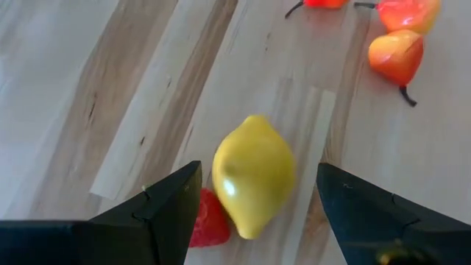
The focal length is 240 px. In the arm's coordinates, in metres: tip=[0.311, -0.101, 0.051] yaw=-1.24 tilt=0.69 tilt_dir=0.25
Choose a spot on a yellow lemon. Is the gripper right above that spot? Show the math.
Yellow lemon: pixel (252, 174)
Where the gripper would land: (259, 176)
Offset right in the picture ≈ -0.002 m
Offset up in the picture ≈ 0.001 m
Picture right, in the arm's axes = (cos(yaw), sin(yaw)) = (cos(-1.24), sin(-1.24)) = (0.325, -0.946)
Picture up, in the arm's axes = (-sin(yaw), cos(yaw)) = (0.946, 0.325)
Move = offset right * picture right + offset up * picture up = -0.002 * (0.325, -0.946) + 0.001 * (0.946, 0.325) = (0.000, 0.002) m
Target = tip + move = (0.311, -0.101) + (0.000, 0.002) = (0.311, -0.099) m
Distance to move = sqrt(0.000^2 + 0.002^2) = 0.002 m
Lined up (within 0.02 m)? 0.002 < 0.02, so yes
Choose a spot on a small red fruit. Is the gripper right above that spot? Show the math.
Small red fruit: pixel (206, 225)
Where the gripper would land: (259, 176)
Offset right in the picture ≈ -0.024 m
Offset up in the picture ≈ -0.021 m
Picture right, in the arm's axes = (cos(yaw), sin(yaw)) = (cos(-1.24), sin(-1.24)) = (0.325, -0.946)
Picture up, in the arm's axes = (-sin(yaw), cos(yaw)) = (0.946, 0.325)
Move = offset right * picture right + offset up * picture up = -0.024 * (0.325, -0.946) + (-0.021) * (0.946, 0.325) = (-0.028, 0.016) m
Target = tip + move = (0.311, -0.101) + (-0.028, 0.016) = (0.283, -0.085) m
Distance to move = sqrt((-0.028)^2 + 0.016^2) = 0.032 m
Lined up (within 0.02 m)? 0.032 >= 0.02, so no
